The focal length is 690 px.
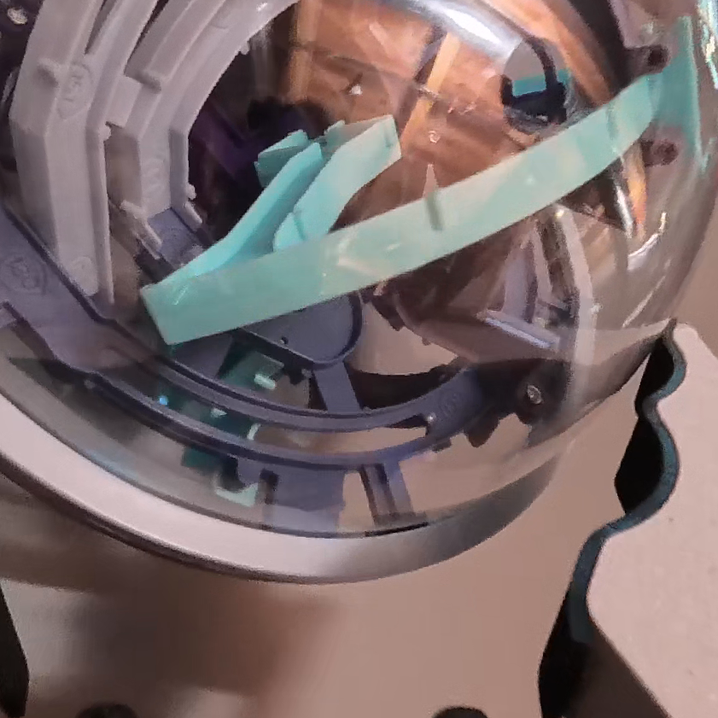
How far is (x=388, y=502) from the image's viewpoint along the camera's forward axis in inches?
4.14

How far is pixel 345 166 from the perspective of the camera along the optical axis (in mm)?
87

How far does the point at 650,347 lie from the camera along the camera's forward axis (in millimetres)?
117

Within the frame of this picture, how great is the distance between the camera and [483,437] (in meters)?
0.106

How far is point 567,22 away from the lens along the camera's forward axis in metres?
0.098

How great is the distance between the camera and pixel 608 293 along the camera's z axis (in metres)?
0.105

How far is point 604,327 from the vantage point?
10.7 centimetres

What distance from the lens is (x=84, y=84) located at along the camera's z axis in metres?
0.084

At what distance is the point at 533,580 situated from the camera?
0.243 metres
